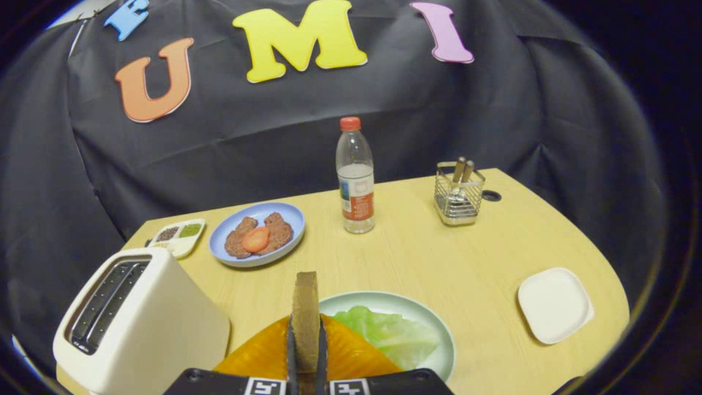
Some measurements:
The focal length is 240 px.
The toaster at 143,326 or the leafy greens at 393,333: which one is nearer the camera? the toaster
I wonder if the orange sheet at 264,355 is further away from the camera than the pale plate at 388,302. no
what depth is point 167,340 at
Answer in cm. roughly 12 cm
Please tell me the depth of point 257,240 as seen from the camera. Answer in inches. roughly 16 in
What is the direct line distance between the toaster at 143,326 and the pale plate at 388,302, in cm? roughly 27 cm
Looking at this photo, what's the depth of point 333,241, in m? roughly 0.43 m
